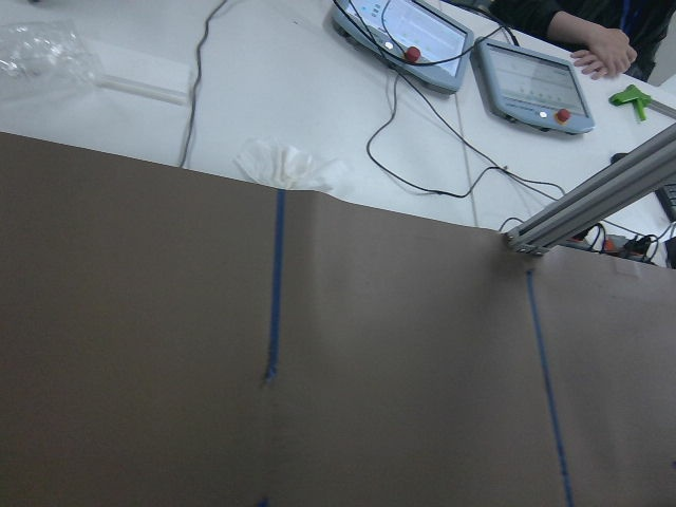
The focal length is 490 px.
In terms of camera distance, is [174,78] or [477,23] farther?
[477,23]

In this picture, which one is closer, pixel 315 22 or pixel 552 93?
pixel 315 22

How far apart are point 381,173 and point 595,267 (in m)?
0.354

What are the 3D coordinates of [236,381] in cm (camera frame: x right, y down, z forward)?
(-9.2, 11.3, 44.1)

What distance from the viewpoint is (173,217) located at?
475 mm

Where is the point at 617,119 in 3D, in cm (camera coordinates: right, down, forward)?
(70.2, -34.4, 123.4)

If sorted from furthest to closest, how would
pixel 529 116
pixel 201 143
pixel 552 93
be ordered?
pixel 552 93
pixel 529 116
pixel 201 143

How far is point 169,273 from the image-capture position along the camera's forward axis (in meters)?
0.452

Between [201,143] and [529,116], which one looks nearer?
[201,143]

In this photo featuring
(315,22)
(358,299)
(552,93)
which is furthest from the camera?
(552,93)

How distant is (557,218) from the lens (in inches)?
23.74

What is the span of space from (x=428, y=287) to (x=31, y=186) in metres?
0.421

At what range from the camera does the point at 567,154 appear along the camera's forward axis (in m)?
1.055

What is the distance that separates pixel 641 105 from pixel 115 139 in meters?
1.264

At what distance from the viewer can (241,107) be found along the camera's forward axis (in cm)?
68.2

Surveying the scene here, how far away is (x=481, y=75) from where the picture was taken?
1.006m

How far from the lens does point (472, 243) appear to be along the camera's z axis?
0.647 metres

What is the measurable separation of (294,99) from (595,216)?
448 mm

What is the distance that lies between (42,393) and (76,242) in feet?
0.422

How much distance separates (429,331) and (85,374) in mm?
352

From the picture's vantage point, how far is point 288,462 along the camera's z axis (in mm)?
437

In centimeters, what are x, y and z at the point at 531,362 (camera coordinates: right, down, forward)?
(24.2, 13.3, 61.5)

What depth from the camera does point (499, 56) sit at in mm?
1005
